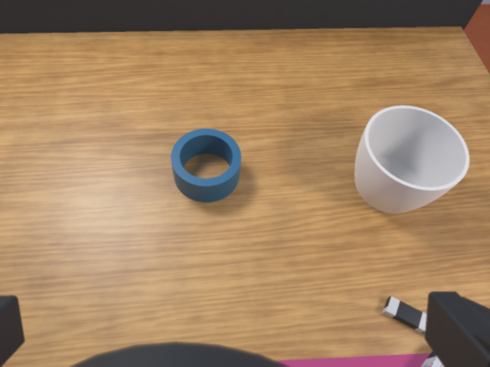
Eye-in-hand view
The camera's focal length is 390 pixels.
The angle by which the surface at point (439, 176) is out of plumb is 11 degrees.
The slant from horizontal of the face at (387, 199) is 80 degrees.
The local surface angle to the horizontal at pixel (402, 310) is 0 degrees.
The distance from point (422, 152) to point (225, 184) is 12 inches.
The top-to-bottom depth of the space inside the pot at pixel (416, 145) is 4 inches.
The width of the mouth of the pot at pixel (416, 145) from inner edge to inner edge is 5 inches.
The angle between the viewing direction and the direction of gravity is 31 degrees.
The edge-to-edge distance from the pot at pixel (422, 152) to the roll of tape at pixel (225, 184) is 7 inches.
